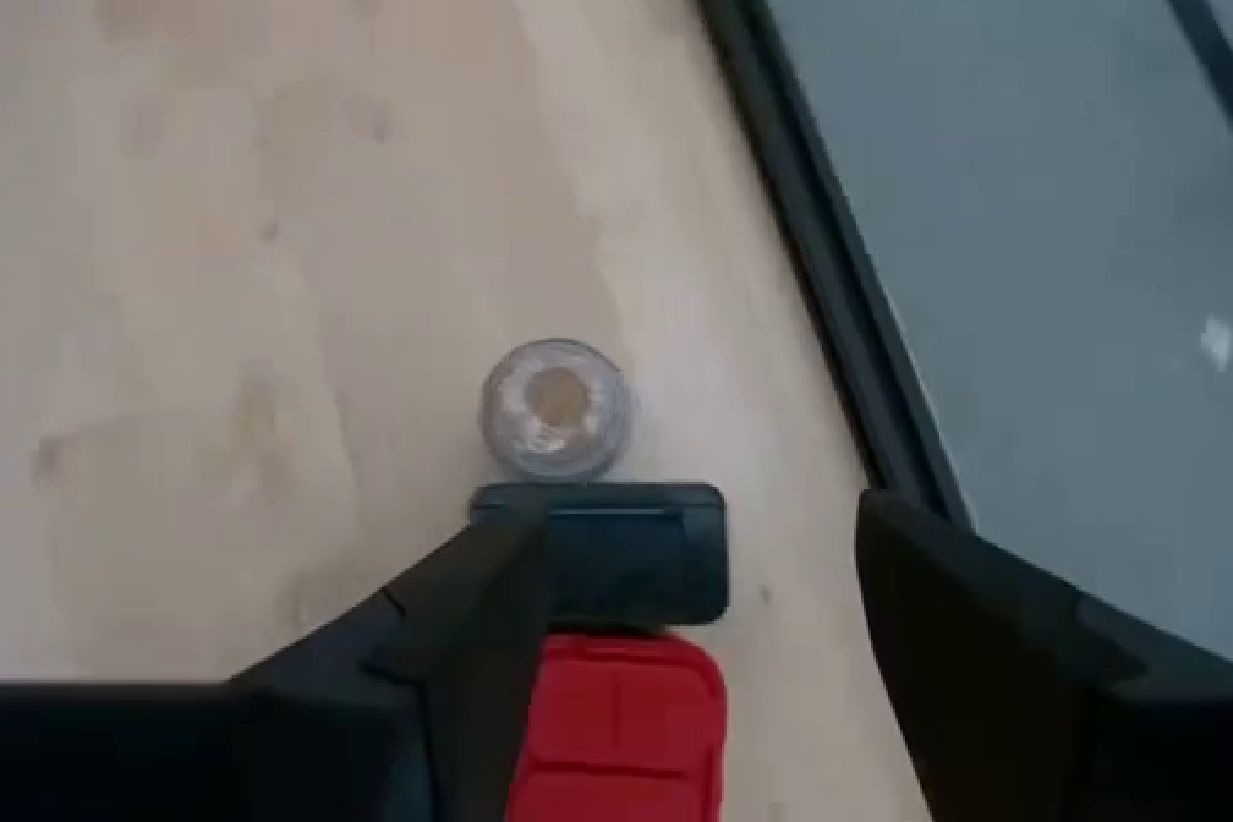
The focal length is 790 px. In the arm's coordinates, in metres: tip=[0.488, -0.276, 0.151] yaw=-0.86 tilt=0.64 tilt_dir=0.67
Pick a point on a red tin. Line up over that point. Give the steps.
Red tin: at (615, 700)
Spot straight below the gripper: (667, 556)
Gap right in the picture: about -0.010 m
Gap up in the picture: about -0.031 m
Picture right, in the arm's axes = (cos(yaw), sin(yaw)) = (cos(-0.86), sin(-0.86)) = (0.652, -0.758)
Picture up, in the arm's axes = (-sin(yaw), cos(yaw)) = (0.758, 0.652)
Move = gap right * picture right + gap up * picture up = -0.010 * (0.652, -0.758) + (-0.031) * (0.758, 0.652) = (-0.030, -0.013) m
Goal = tip + move = (0.488, -0.276) + (-0.030, -0.013) = (0.458, -0.289) m
Length of the move = sqrt((-0.030)^2 + (-0.013)^2) = 0.033 m
Lined up to begin with (within 0.02 m)? 0.033 >= 0.02, so no
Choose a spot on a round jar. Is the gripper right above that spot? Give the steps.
Round jar: at (556, 407)
Spot straight below the gripper: (667, 556)
Gap right in the picture: about -0.026 m
Gap up in the picture: about 0.038 m
Picture right, in the arm's axes = (cos(yaw), sin(yaw)) = (cos(-0.86), sin(-0.86)) = (0.652, -0.758)
Picture up, in the arm's axes = (-sin(yaw), cos(yaw)) = (0.758, 0.652)
Move = gap right * picture right + gap up * picture up = -0.026 * (0.652, -0.758) + 0.038 * (0.758, 0.652) = (0.012, 0.044) m
Goal = tip + move = (0.488, -0.276) + (0.012, 0.044) = (0.500, -0.232) m
Length of the move = sqrt(0.012^2 + 0.044^2) = 0.046 m
Lined up (within 0.02 m)? 0.046 >= 0.02, so no
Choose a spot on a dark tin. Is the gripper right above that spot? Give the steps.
Dark tin: at (607, 551)
Spot straight below the gripper: (667, 556)
Gap right in the picture: about -0.012 m
Gap up in the picture: about 0.001 m
Picture right, in the arm's axes = (cos(yaw), sin(yaw)) = (cos(-0.86), sin(-0.86)) = (0.652, -0.758)
Picture up, in the arm's axes = (-sin(yaw), cos(yaw)) = (0.758, 0.652)
Move = gap right * picture right + gap up * picture up = -0.012 * (0.652, -0.758) + 0.001 * (0.758, 0.652) = (-0.007, 0.010) m
Goal = tip + move = (0.488, -0.276) + (-0.007, 0.010) = (0.481, -0.266) m
Length of the move = sqrt((-0.007)^2 + 0.010^2) = 0.012 m
Lined up (within 0.02 m)? 0.012 < 0.02, so yes
